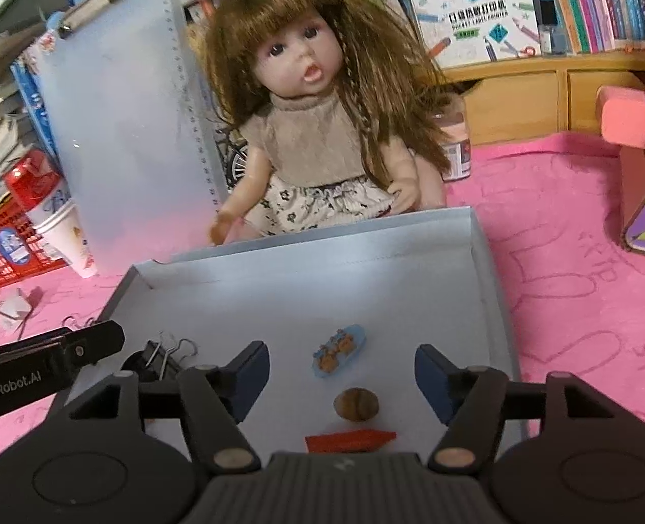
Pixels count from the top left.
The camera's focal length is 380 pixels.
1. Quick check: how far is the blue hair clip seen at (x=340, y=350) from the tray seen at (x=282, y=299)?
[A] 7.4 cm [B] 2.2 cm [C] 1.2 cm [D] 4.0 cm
[A] 7.4 cm
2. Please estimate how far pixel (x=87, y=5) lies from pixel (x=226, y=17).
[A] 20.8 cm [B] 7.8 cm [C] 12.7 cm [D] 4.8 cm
[A] 20.8 cm
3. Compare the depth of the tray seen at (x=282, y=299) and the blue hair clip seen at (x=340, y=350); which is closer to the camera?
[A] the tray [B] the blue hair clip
[B] the blue hair clip
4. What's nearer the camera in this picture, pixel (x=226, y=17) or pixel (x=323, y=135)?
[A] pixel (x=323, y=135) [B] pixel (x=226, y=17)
[B] pixel (x=226, y=17)
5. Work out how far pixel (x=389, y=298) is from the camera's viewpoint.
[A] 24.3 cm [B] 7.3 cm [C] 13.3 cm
[A] 24.3 cm
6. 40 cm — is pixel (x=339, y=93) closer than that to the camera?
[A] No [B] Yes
[B] Yes
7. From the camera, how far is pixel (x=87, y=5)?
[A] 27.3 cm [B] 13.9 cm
[A] 27.3 cm
